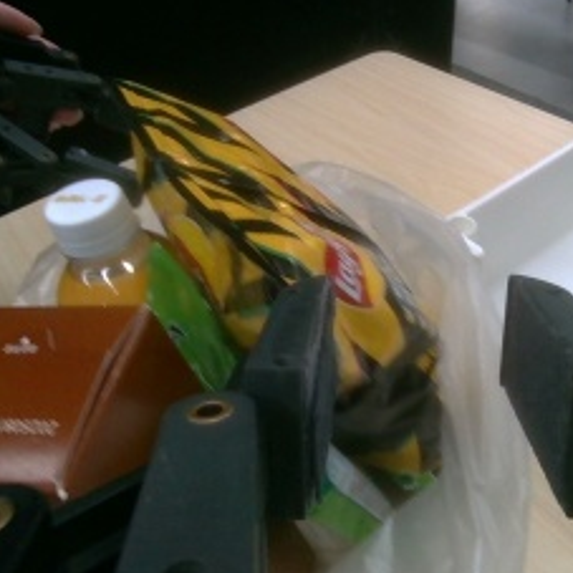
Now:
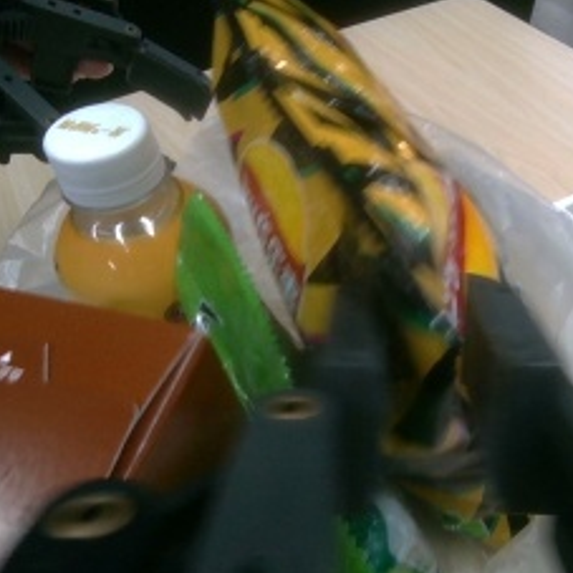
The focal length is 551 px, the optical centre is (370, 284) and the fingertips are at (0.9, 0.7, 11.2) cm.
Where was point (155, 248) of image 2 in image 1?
[133, 284]
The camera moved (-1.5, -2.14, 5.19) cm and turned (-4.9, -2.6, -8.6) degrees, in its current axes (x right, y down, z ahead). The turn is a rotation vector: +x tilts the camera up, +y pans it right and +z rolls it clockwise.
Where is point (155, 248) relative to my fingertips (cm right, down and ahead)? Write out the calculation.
In image 1: (133, 284)
Lens distortion: small
Corrected for the turn = (133, 284) rotated by (4.9, 2.6, 8.6) degrees = (167, 204)
Disparity in y = 204 - 248 = -44 px
Pixels from centre = 204 - 284 = -80 px
Depth = (focal length × move down - pixels from centre × move ahead) / disparity = (551 × (-2.14) - (-80) × 5.19) / (-44) = (-1179.14 - (-415.2)) / (-44) = -763.94 / (-44) = 17.4 cm
Right of the camera = (x - centre x) × depth / focal length = (155 - 370) × 17.4 / 551 = -6.8 cm
Down from the camera = (y - centre y) × depth / focal length = (248 - 284) × 17.4 / 551 = -1.1 cm
Offset = (right, down, depth) - fingertips = (-6.8, -1.1, 17.4) - (0.9, 0.7, 11.2) = (-7.7, -1.8, 6.2) cm
Between the fingers? no
